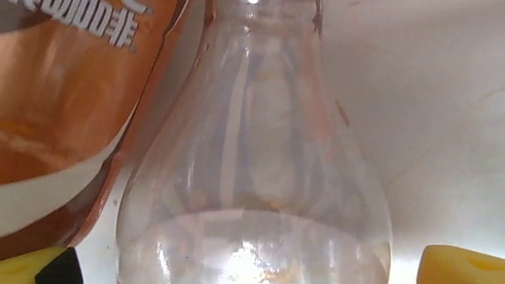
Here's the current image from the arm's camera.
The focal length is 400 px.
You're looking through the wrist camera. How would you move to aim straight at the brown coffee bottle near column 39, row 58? 4 cm to the left, 5 cm up
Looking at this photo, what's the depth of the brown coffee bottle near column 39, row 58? 7 cm
